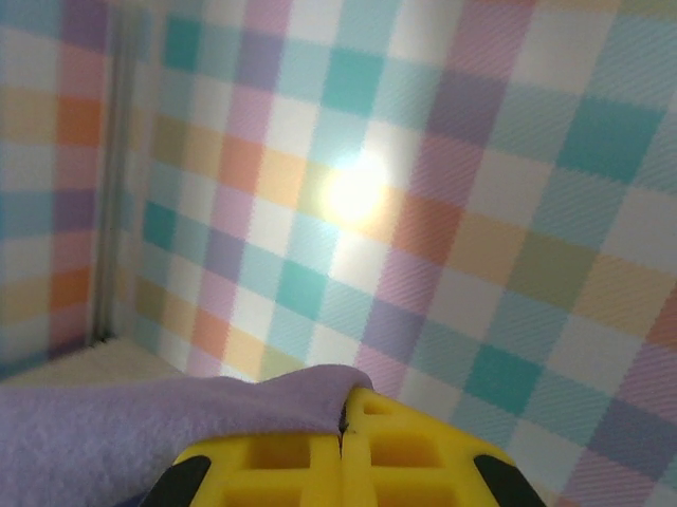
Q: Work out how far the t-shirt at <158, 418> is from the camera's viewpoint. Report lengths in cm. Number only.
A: 7.3
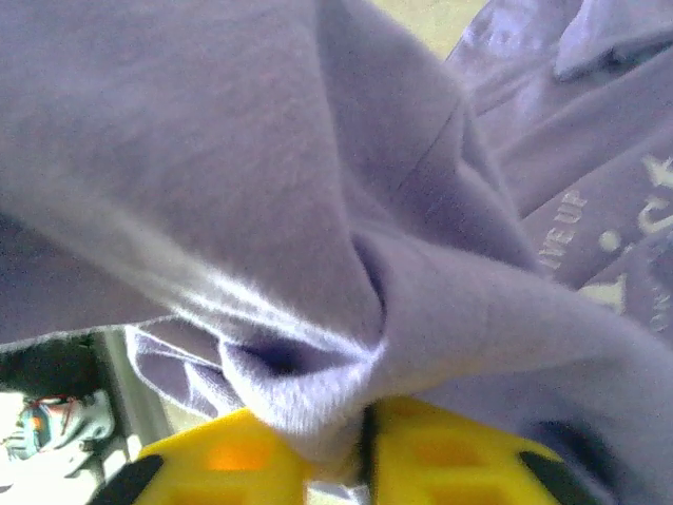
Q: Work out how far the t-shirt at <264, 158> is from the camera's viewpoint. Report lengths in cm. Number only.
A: 6.0
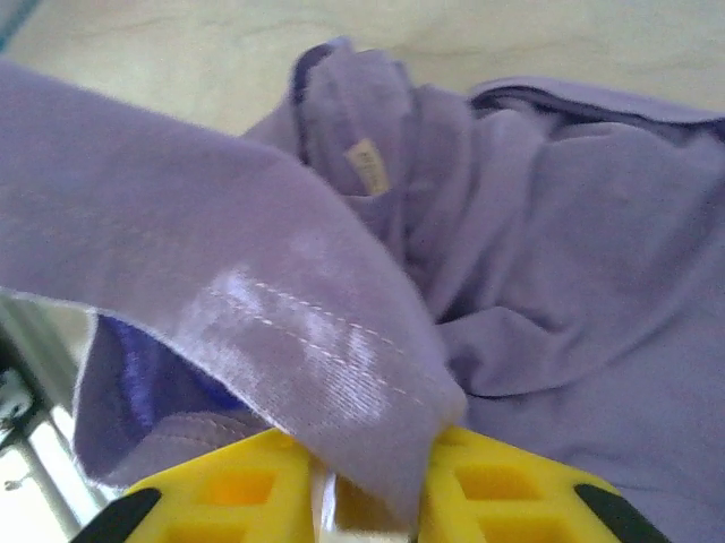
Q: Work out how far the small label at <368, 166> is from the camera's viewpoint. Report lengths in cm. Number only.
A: 26.0
